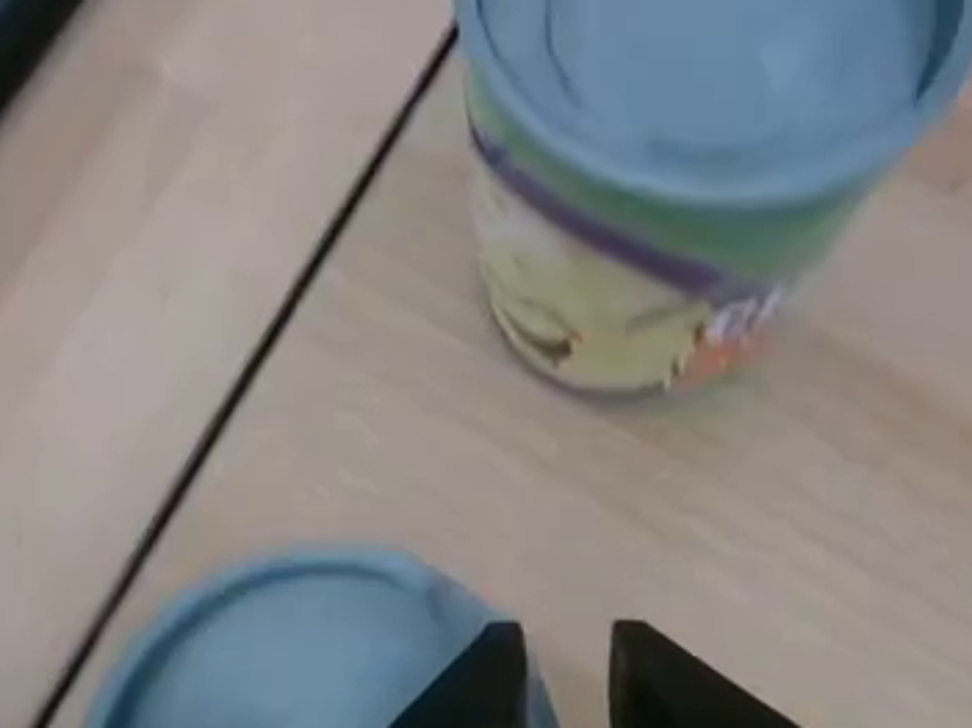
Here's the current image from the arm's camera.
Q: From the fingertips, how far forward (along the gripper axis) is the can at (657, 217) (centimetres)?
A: ~1.3 cm
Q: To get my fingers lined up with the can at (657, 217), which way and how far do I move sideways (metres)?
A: 0.011 m right
